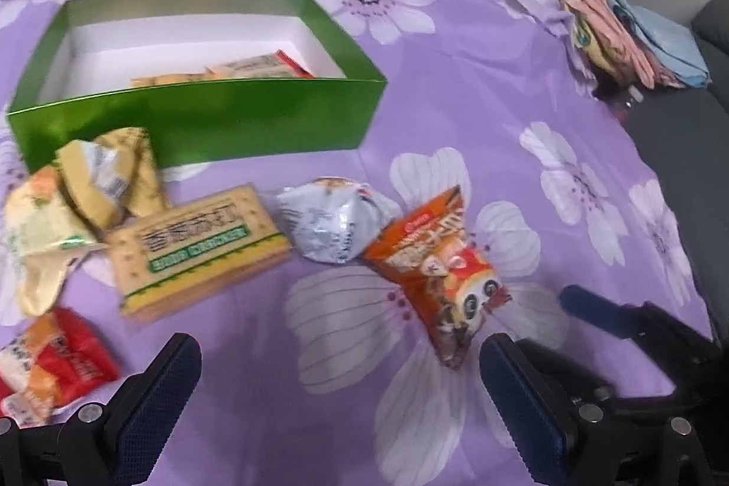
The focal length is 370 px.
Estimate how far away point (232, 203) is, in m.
0.216
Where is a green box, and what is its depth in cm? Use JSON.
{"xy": [203, 119], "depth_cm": 21.8}
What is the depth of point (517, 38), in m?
0.517
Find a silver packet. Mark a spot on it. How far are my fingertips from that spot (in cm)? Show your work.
Where the fingertips would meet: pixel (341, 328), depth ≈ 13.1 cm
Silver packet: pixel (330, 220), depth ≈ 20.1 cm
Forward = object depth - fingertip depth = 20.1 - 13.1 = 7.0 cm
Right of the fingertips ≈ -0.6 cm
Down from the fingertips ≈ -4.2 cm
Straight-line distance = √(forward² + right² + down²) = √(7.0² + (-0.6)² + (-4.2)²) = 8.2 cm
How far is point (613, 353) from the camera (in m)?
0.261
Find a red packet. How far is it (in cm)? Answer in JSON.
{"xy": [43, 365], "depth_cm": 12.0}
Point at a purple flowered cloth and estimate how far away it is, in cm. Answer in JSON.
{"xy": [463, 113], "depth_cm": 40.4}
